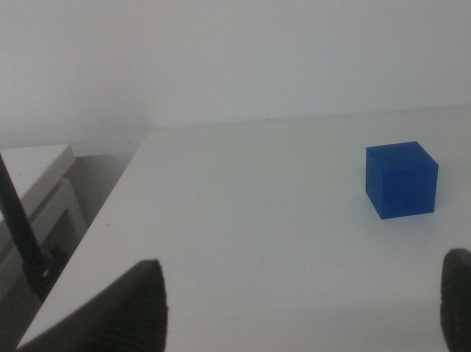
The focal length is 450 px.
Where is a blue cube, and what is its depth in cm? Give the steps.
Location: (402, 179)
Opposite edges: (397, 144), (407, 215)
Size in pixels = sqrt((407 - 397)^2 + (215 - 144)^2) = 72 px
Physical size ≈ 6.7 cm
Distance = focal length * physical size / size in pixels = 450 * 6.7 / 72 = 41.9 cm
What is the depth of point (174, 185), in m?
0.505
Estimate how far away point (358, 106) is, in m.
0.631
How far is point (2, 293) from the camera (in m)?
0.426
